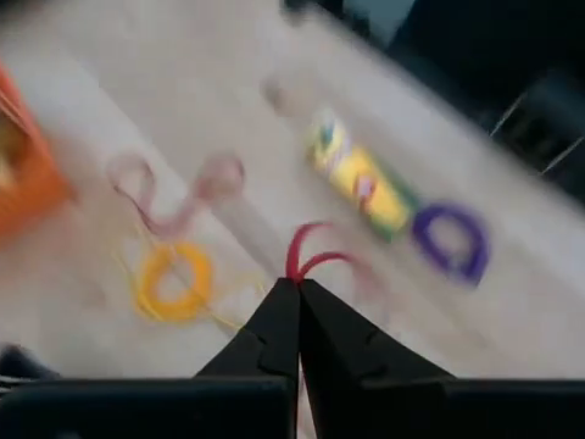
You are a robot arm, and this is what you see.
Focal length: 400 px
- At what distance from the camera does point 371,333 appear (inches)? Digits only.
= 2.9
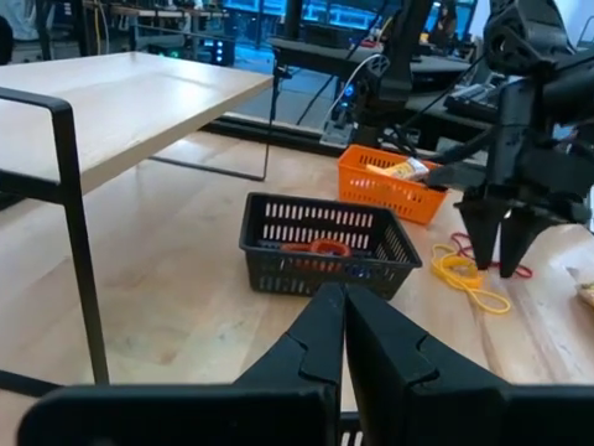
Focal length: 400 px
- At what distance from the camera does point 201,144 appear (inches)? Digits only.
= 27.2
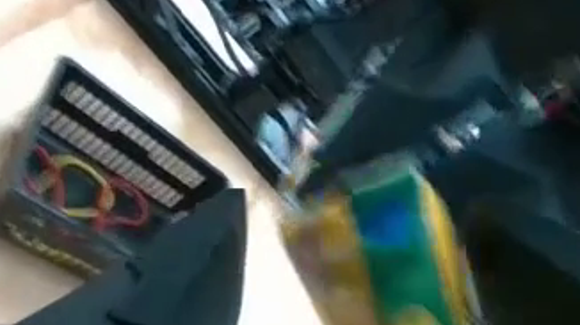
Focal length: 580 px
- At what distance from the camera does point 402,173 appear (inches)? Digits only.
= 3.0
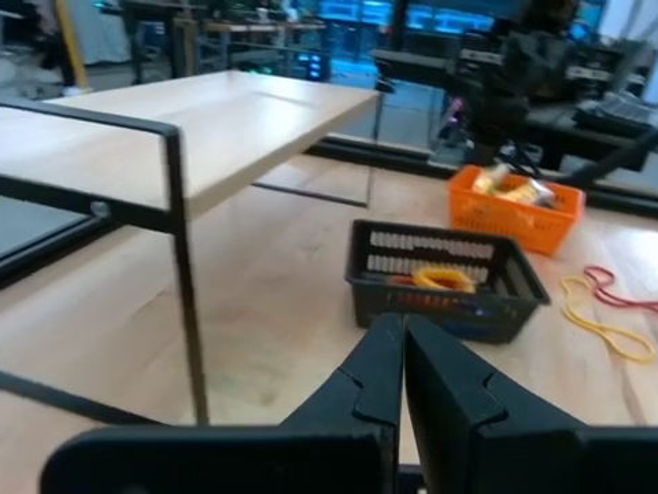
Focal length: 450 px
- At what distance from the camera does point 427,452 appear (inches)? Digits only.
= 3.2
